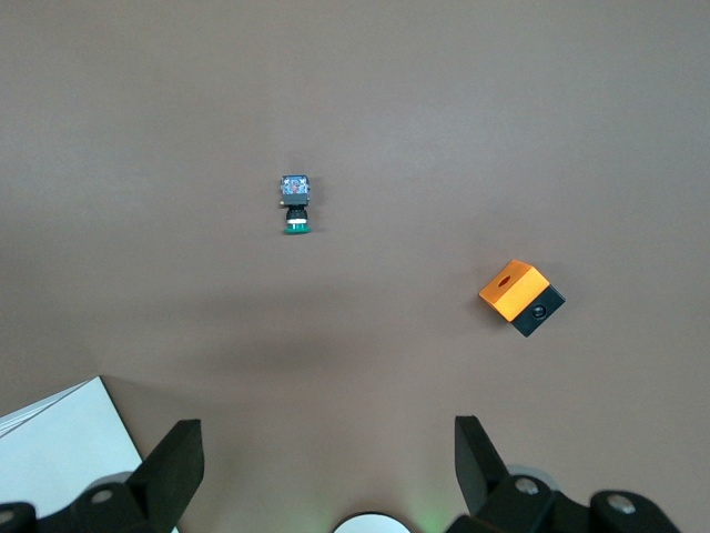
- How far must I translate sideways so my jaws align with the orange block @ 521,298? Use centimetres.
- 22.6 centimetres to the right.
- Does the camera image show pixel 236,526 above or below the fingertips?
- Below.
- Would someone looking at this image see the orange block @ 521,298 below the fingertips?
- No.
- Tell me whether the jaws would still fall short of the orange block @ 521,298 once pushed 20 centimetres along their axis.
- Yes.
